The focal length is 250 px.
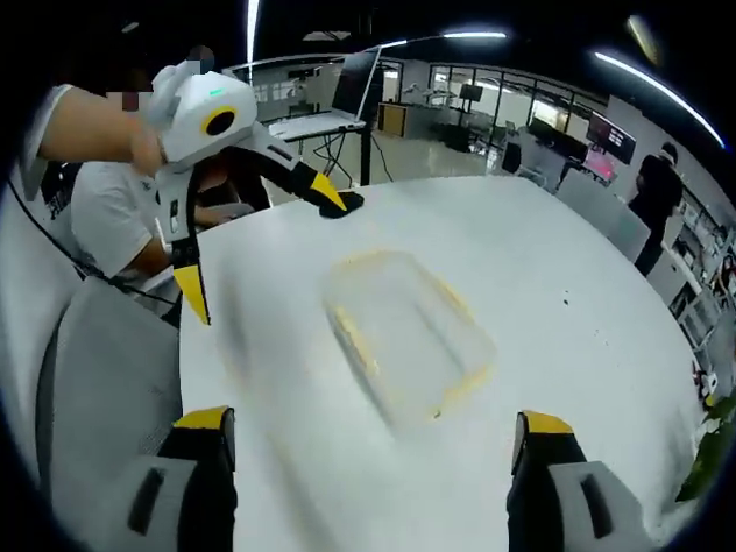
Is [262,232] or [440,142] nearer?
[262,232]

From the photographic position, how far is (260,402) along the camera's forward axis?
0.723 ft

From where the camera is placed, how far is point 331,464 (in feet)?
0.58

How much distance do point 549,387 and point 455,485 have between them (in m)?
0.17

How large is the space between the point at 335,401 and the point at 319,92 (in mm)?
5262

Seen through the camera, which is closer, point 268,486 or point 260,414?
point 268,486

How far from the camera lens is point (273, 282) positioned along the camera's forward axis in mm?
350

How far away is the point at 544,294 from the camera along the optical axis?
343 mm

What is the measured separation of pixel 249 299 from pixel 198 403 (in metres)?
0.17

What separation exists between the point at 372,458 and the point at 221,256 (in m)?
0.41

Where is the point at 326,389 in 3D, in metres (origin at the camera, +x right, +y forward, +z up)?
(-0.044, 0.237, -0.119)

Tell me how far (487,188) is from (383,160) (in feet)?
8.08

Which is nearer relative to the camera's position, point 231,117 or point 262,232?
point 231,117

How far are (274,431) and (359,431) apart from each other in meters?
0.09

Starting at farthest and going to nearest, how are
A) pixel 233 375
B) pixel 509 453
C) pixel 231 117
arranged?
1. pixel 233 375
2. pixel 509 453
3. pixel 231 117

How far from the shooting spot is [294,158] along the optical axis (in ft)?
0.66

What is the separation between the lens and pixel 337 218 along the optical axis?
0.48 m

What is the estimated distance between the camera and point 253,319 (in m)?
0.30

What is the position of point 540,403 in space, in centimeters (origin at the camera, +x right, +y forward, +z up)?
(20.9, 21.1, -14.9)

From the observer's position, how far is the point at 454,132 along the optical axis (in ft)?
12.14

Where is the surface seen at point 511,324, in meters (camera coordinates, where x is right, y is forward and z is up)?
(0.203, 0.298, -0.065)

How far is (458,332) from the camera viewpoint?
0.29 meters

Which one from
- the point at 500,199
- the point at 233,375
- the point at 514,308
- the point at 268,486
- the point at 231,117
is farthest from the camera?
the point at 500,199
